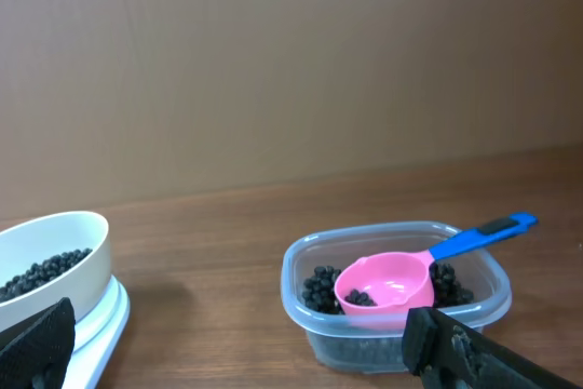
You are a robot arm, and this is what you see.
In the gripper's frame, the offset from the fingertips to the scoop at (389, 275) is 11.8 centimetres to the right, 10.9 centimetres down and 16.3 centimetres forward.
